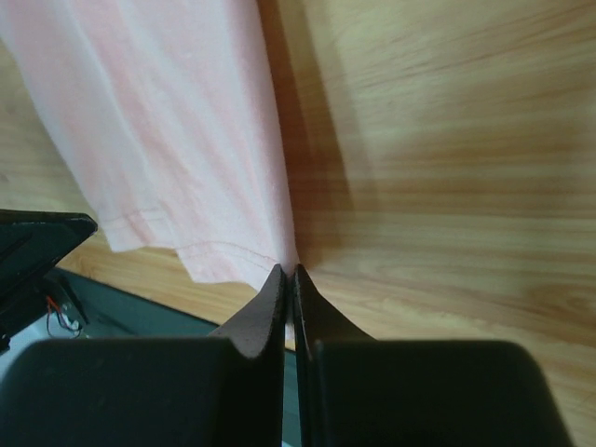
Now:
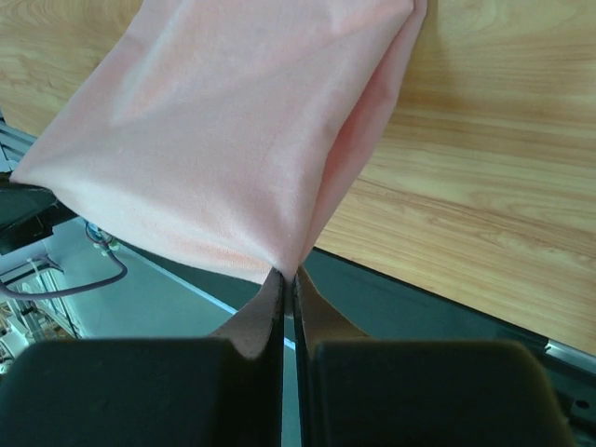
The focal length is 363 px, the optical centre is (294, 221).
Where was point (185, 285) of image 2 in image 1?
hidden
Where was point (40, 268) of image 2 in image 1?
hidden
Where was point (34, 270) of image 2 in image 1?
hidden
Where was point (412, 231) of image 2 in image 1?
hidden
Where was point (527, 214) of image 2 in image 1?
[399, 276]
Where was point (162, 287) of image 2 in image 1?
hidden
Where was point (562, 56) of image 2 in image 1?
[350, 88]
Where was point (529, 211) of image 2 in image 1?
[400, 273]
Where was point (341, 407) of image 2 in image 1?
on the gripper
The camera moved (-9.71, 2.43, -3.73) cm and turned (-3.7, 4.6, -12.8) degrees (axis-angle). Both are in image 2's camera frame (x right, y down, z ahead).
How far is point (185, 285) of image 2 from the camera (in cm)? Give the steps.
Same point in image 1: hidden, so can't triangulate
Estimated depth ≈ 45.2 cm
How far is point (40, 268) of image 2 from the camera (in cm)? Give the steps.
Same point in image 1: hidden, so can't triangulate
Estimated depth ≈ 78.7 cm
